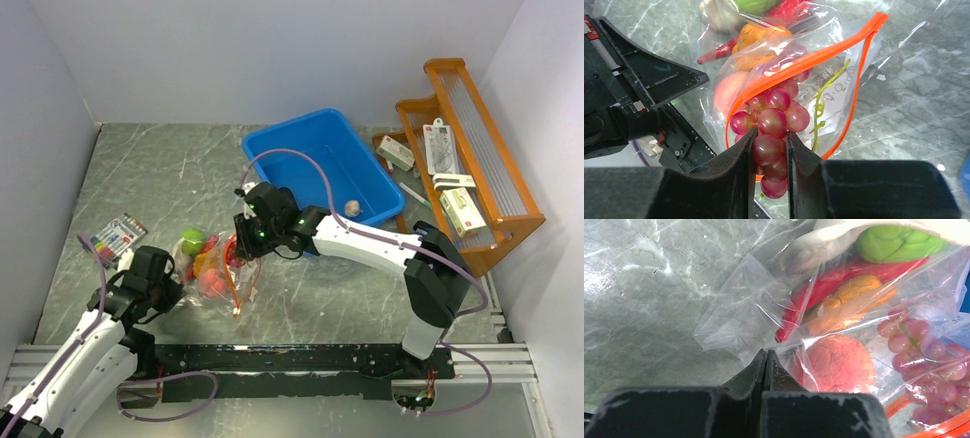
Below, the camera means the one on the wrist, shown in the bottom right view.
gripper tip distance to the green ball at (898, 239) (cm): 12.5
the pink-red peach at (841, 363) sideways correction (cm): right: 6.3
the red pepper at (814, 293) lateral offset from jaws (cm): right: 3.6
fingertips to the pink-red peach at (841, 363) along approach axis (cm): 0.7
